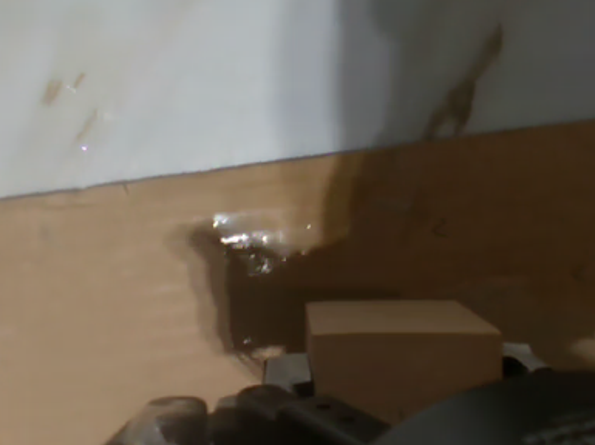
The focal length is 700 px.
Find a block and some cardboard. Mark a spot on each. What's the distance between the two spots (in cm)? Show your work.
Block: at (401, 353), depth ≈ 16.5 cm
Cardboard: at (76, 298), depth ≈ 25.0 cm
Offset across the image ≈ 10.0 cm
Depth offset = 25.0 − 16.5 = 8.5 cm
Straight-line distance = √(offset across the image² + depth offset²) = √(10.0² + 8.5²) = 13.1 cm
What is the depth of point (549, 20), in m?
0.246
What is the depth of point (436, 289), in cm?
24.9
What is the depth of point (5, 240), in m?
0.248
